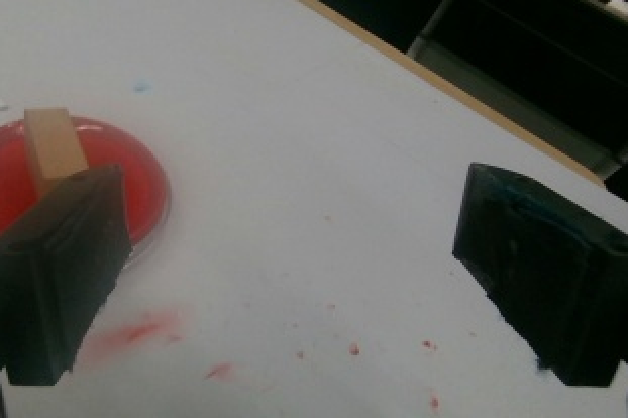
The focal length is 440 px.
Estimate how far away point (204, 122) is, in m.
0.255
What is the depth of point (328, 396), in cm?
16.1
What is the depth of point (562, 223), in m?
0.071
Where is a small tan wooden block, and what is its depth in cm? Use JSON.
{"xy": [55, 150], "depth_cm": 15.0}
